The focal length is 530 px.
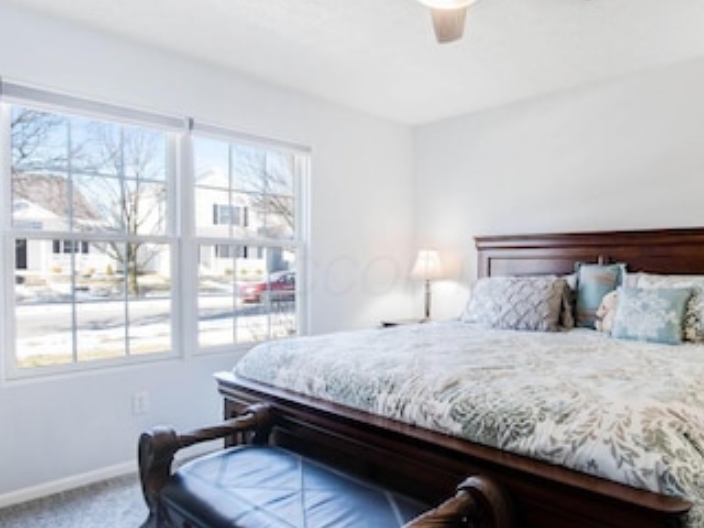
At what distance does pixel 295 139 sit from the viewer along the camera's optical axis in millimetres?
3954

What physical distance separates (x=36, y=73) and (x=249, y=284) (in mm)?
1669

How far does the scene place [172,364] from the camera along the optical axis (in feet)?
11.2

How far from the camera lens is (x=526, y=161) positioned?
391 cm

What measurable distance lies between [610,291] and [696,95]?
1316 mm

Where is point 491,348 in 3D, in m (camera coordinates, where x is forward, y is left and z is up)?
(2.39, -0.67, -0.40)

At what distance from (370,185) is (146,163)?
177cm

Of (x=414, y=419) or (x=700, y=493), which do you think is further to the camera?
(x=414, y=419)

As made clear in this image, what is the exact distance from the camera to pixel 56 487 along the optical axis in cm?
294

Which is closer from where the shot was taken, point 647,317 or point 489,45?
point 647,317

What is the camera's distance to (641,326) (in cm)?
254

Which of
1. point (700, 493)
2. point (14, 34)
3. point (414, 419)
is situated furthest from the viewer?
point (14, 34)

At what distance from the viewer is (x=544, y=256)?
144 inches

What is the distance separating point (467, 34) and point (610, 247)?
164 cm

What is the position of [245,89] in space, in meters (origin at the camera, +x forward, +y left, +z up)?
(3.68, 0.67, 1.17)

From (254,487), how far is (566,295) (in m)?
2.21

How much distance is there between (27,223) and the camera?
119 inches

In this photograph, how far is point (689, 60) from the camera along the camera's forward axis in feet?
9.87

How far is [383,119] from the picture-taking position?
15.0ft

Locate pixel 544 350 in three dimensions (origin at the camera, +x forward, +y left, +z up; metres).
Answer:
(2.30, -0.90, -0.40)

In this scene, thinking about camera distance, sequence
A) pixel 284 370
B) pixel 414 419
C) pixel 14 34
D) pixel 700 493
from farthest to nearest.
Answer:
1. pixel 14 34
2. pixel 284 370
3. pixel 414 419
4. pixel 700 493

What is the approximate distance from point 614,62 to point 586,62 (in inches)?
7.1

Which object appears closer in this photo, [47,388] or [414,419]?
[414,419]
